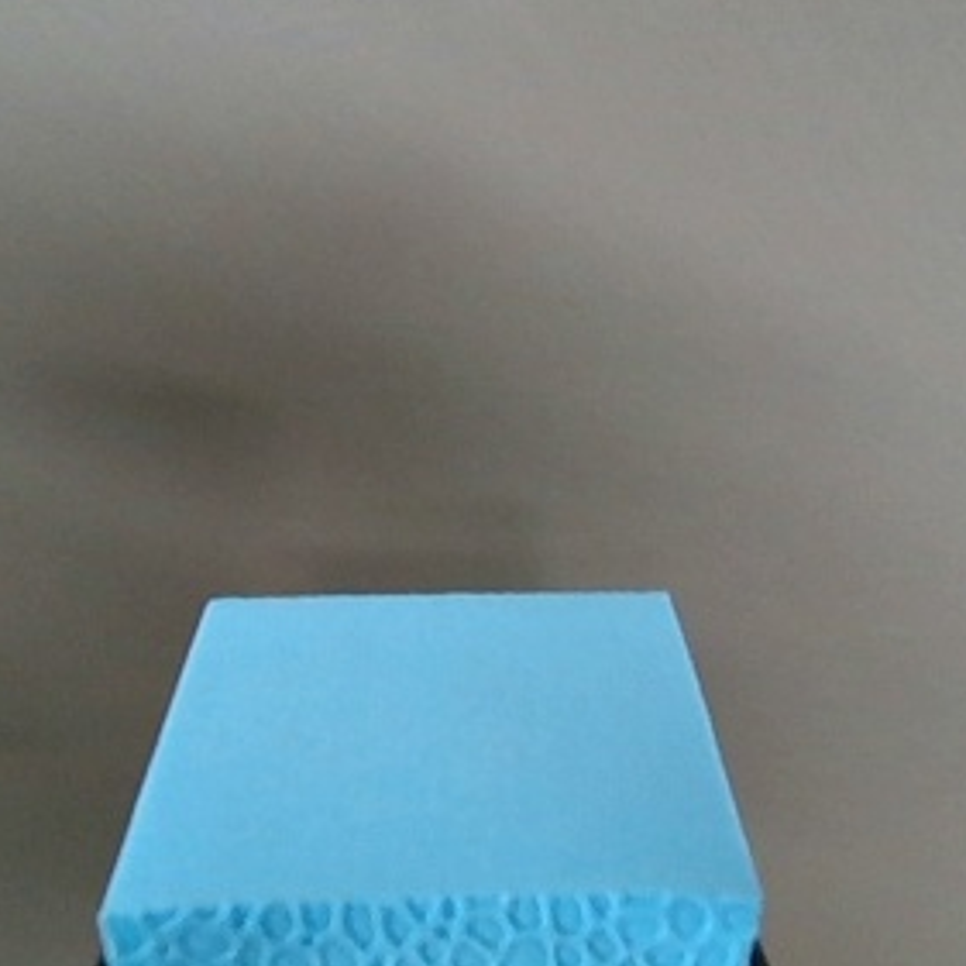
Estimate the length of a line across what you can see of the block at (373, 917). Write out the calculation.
True size ≈ 5.9 cm
Opposite edges: (101, 917), (758, 917)
Size in pixels = 758 - 101 = 657 px
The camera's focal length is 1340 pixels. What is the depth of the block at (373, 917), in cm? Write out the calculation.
Distance = focal length · true size / size in pixels = 1340 · 5.9 / 657 = 12.0 cm
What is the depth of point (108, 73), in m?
0.202
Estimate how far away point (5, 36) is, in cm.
19.7
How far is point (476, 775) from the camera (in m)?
0.136
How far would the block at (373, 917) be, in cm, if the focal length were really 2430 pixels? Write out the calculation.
Distance = focal length · true size / size in pixels = 2430 · 5.9 / 657 = 21.8 cm
